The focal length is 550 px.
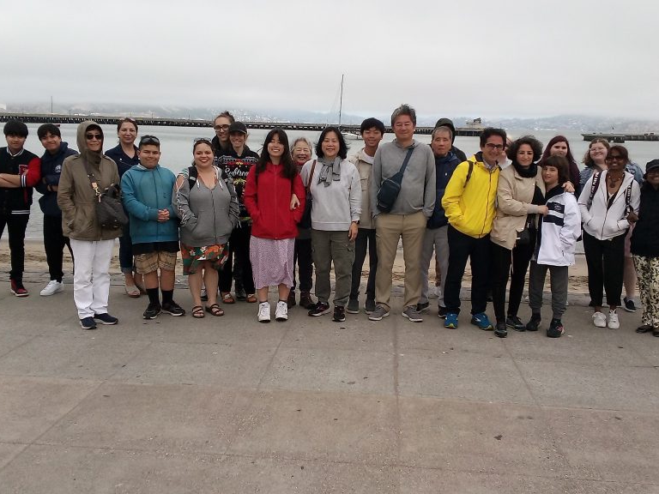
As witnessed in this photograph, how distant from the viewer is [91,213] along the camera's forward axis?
202 inches

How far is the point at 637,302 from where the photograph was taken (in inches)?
246

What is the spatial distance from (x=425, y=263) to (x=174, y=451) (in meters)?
3.48

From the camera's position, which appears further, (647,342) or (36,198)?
(36,198)

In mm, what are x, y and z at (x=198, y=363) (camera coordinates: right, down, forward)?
(-1017, 906, 4327)

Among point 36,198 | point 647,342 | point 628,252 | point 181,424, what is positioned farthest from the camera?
point 36,198

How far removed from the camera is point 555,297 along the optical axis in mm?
5132

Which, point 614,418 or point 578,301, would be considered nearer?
point 614,418

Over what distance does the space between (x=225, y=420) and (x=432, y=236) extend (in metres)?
3.07

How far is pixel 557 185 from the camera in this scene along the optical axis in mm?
5062

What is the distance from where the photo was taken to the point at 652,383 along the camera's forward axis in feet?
13.2

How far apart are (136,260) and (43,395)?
1.83m

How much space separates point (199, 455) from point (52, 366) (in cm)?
186

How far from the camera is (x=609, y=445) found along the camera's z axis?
3.16m

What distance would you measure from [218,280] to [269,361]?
175 cm

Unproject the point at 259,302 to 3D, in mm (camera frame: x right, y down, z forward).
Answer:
(-686, 545, 5453)

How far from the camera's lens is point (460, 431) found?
10.8ft

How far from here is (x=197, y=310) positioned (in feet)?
18.1

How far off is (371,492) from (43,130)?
510 cm

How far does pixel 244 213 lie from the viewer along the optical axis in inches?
227

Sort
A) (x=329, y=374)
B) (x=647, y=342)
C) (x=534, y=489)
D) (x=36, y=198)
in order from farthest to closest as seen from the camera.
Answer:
(x=36, y=198) > (x=647, y=342) > (x=329, y=374) > (x=534, y=489)

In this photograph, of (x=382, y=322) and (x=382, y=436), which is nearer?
(x=382, y=436)

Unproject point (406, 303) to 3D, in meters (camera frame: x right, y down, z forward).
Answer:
(0.78, 0.57, 5.58)
